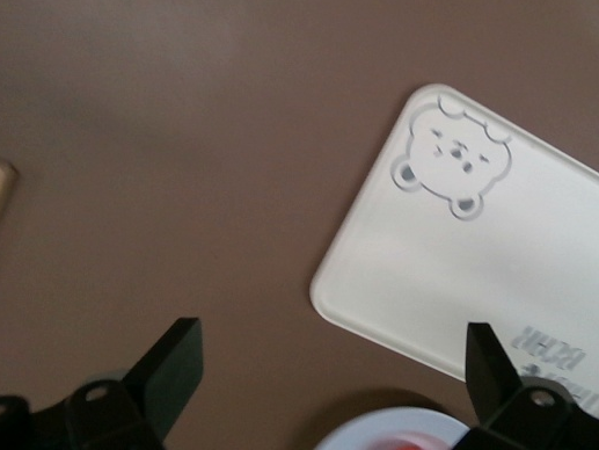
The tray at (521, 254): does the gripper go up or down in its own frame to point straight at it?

Go down.

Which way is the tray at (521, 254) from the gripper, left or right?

My answer: right.

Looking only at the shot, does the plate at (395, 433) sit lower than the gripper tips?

Yep.

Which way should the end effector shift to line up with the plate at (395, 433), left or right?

It's right for the plate at (395, 433).

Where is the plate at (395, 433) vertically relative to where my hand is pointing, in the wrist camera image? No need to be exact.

Offset is 9 in down.

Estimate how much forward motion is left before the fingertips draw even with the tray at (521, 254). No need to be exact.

12 in from the fingertips.

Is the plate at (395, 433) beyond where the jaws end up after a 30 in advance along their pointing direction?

Nope

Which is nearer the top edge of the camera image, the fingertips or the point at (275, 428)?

The fingertips are nearer the top of the camera image than the point at (275, 428).

